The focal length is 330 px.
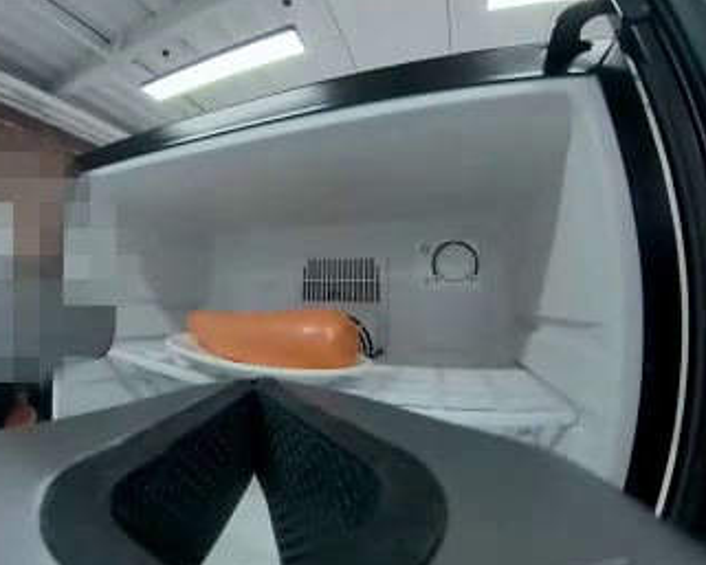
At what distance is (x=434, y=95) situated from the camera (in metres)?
0.151

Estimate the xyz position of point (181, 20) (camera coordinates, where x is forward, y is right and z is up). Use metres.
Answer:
(1.317, -0.883, 1.460)

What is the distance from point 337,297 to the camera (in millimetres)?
366

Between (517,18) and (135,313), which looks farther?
(517,18)

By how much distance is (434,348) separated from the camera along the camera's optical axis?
34.1cm

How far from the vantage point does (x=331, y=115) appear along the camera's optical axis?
0.163 metres

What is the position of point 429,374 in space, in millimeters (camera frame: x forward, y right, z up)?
(275, 62, -73)

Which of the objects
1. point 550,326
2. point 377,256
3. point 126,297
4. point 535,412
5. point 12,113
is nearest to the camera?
point 535,412

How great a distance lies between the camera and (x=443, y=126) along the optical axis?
17.0 centimetres

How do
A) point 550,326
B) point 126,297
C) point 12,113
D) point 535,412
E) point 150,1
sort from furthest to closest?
point 12,113 → point 150,1 → point 126,297 → point 550,326 → point 535,412

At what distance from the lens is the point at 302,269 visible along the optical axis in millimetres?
376

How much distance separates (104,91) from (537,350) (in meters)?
3.283

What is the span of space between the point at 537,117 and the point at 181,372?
26.9 centimetres

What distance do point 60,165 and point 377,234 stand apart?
10.176 feet

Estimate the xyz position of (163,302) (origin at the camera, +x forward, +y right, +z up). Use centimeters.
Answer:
(32.1, -19.9, -2.8)

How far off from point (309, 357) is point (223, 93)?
2906mm

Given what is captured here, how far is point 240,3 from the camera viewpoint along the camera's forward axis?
128.8cm

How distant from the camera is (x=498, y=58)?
0.143m

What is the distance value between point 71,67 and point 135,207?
9.330 feet

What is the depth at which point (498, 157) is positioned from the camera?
20.0 centimetres

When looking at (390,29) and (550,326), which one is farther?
(390,29)

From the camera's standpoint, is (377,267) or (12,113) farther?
(12,113)

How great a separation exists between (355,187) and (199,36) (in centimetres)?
231.2
